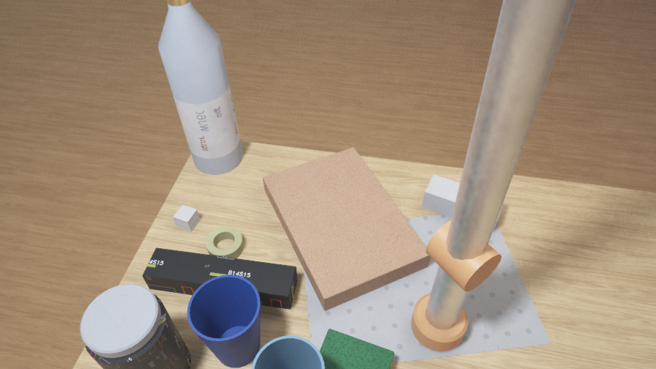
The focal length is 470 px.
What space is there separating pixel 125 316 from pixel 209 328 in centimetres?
12.4

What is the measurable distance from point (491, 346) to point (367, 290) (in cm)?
17.5

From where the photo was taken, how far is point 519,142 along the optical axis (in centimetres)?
35.1

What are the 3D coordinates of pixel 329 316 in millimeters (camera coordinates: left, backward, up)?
(-2, -644, -180)

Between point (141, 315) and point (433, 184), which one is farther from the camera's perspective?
point (433, 184)

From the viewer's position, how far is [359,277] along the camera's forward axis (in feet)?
2.12

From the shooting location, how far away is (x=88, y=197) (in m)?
1.69

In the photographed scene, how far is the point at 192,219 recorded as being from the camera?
73.4 cm

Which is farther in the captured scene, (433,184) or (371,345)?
(433,184)

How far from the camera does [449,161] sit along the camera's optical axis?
1793 mm

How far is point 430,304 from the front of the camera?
57.5cm

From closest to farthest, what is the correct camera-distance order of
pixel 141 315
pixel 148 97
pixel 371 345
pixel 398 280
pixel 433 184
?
1. pixel 141 315
2. pixel 371 345
3. pixel 398 280
4. pixel 433 184
5. pixel 148 97

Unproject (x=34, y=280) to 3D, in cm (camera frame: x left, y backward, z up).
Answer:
(90.7, -146.2, -29.8)

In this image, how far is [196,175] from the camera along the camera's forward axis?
2.710 feet

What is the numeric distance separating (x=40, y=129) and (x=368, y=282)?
6.000ft

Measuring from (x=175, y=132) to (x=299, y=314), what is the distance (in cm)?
145.5

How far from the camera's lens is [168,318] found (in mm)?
519

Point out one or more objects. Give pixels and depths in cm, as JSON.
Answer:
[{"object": "box", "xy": [205, 267], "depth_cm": 65.6}, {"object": "jar", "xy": [132, 331], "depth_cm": 47.8}]
